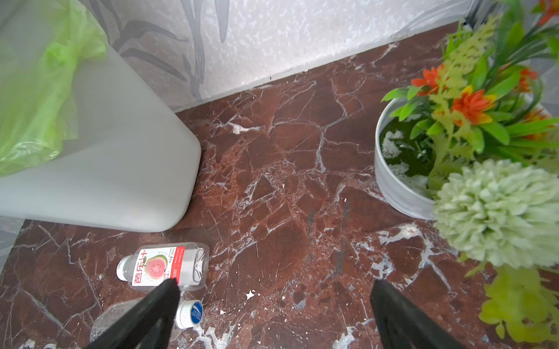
Question: To put the guava-label bottle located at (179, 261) where the flower pot located at (410, 202) is, should it go right or left in the photo?
Answer: right

Question: which way from the potted plant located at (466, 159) are the jaws in the image, right or left?
Answer: left

Question: Considering only the image's vertical axis, to reach the guava-label bottle, which way does the flower pot located at (410, 202) need to move?
Answer: down

Question: Moving the flower pot located at (410, 202) so it sits at the guava-label bottle: farther from the camera, or closer to the camera?
Answer: farther

Question: Along the camera's depth axis, is the potted plant closer or farther than the guava-label bottle?
Answer: closer

